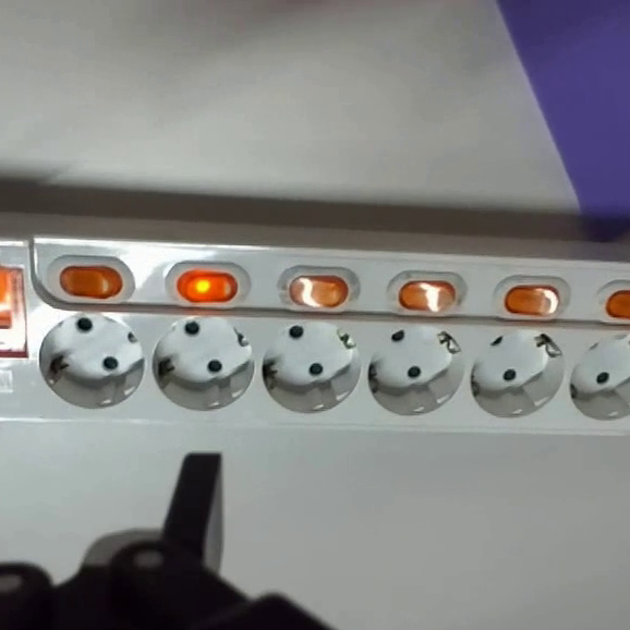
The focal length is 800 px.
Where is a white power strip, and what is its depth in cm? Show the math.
Pixel: (61, 317)
Edges: (283, 424), (288, 229)
Size in the image = sqrt((288 - 283)^2 + (424 - 229)^2) = 195 px
Real size ≈ 7.7 cm
Depth = focal length * real size / size in the image = 800 * 7.7 / 195 = 31.6 cm
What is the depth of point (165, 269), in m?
0.294
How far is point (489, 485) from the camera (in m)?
0.395
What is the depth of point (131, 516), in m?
0.382
